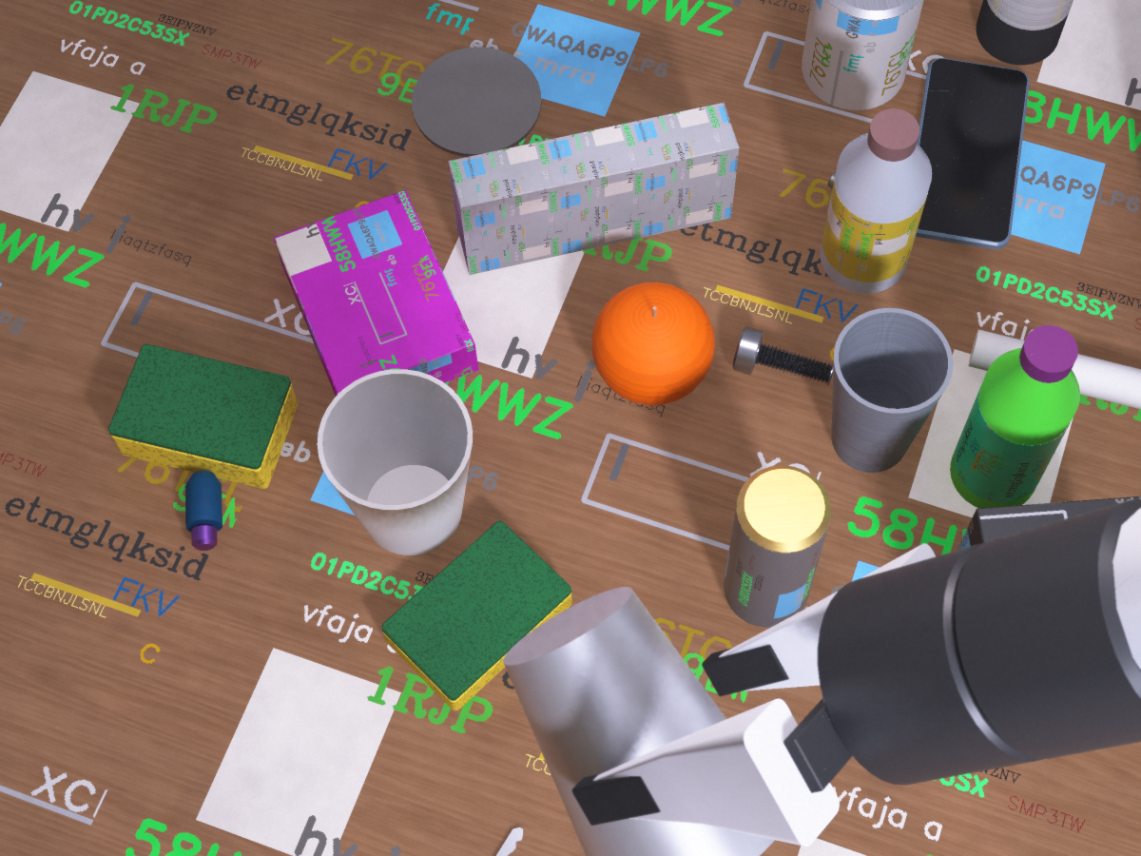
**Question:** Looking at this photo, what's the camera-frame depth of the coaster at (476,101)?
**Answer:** 51.5in

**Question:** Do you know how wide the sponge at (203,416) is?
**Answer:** 2.9in

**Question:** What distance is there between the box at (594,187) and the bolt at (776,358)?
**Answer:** 6.4in

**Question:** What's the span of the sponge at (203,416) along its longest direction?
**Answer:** 4.2in

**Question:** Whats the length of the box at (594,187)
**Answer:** 7.4in

